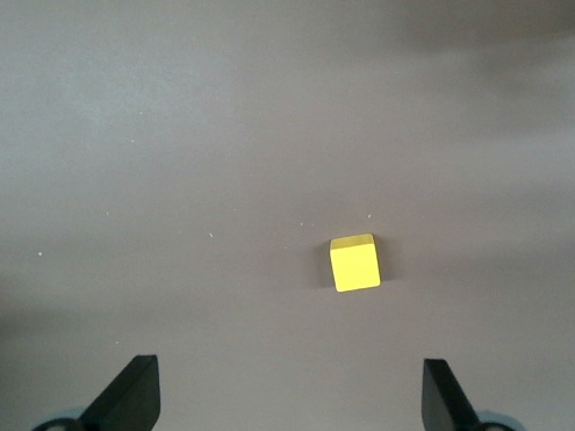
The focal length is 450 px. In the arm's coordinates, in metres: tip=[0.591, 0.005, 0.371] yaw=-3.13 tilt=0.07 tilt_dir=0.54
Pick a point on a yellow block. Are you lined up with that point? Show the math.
Yellow block: pixel (354, 263)
Going straight down, the gripper lands at: (330, 210)
Error right in the image ≈ 0.026 m
Error up in the image ≈ -0.051 m
Image right, in the arm's axes = (cos(yaw), sin(yaw)) = (cos(-3.13), sin(-3.13)) = (-1.000, -0.012)
Image up, in the arm's axes = (-sin(yaw), cos(yaw)) = (0.012, -1.000)
Move = error right × image right + error up × image up = 0.026 × (-1.000, -0.012) + (-0.051) × (0.012, -1.000) = (-0.027, 0.051) m
Target = tip + move = (0.591, 0.005) + (-0.027, 0.051) = (0.564, 0.056) m
Length of the move = √((-0.027)² + 0.051²) = 0.058 m
Lined up (within 0.02 m)? 0.058 ≥ 0.02, so no
